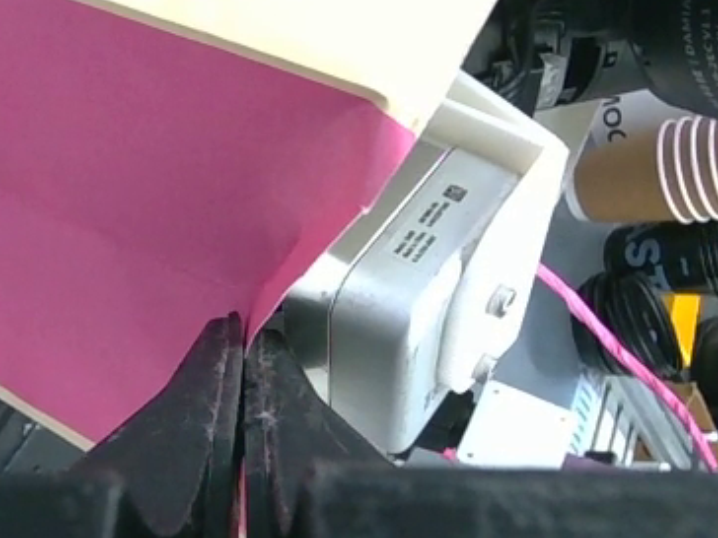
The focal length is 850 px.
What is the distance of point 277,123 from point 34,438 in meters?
0.293

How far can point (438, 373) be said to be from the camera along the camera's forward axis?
0.145 meters

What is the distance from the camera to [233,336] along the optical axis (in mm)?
128

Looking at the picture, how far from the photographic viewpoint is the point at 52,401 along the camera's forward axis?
0.183 metres

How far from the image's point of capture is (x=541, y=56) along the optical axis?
20.7cm

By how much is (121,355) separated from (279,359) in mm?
55

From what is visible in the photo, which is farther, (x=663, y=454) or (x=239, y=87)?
(x=663, y=454)

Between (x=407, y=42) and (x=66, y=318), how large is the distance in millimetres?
90

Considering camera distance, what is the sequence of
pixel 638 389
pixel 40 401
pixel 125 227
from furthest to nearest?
pixel 638 389 > pixel 40 401 > pixel 125 227

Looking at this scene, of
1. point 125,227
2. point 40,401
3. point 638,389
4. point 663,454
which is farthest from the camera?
point 663,454

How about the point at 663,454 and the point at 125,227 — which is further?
the point at 663,454

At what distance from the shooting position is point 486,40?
202 millimetres

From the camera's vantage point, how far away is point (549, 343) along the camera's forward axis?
0.751 m

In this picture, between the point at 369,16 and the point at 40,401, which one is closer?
the point at 369,16

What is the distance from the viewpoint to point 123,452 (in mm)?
84

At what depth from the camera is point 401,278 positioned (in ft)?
0.438

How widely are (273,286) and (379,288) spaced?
16 millimetres

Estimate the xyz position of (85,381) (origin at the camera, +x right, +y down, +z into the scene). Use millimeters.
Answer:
(-56, 23, 171)

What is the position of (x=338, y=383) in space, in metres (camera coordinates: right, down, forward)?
(-0.004, 0.019, 0.143)

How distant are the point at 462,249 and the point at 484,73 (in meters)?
0.083

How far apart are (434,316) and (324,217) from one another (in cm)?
2.7

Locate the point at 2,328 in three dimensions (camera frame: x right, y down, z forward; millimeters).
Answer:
(-77, 13, 176)

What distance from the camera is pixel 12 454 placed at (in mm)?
351
